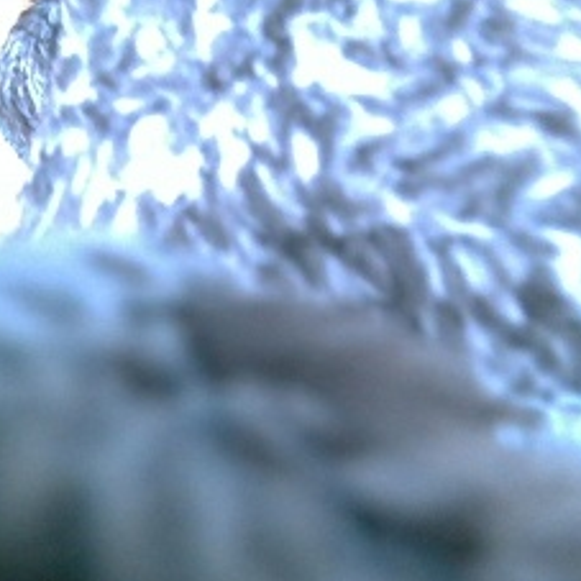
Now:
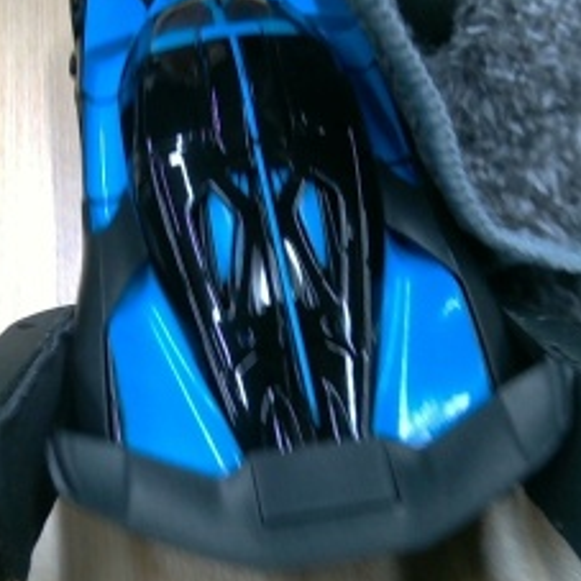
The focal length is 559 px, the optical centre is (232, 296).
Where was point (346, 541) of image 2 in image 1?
out of view
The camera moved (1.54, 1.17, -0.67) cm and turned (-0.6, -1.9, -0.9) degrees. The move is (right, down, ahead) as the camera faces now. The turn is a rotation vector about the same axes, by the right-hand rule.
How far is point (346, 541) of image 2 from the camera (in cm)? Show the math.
In image 1: out of view, so can't triangulate
Depth ~ 5.9 cm
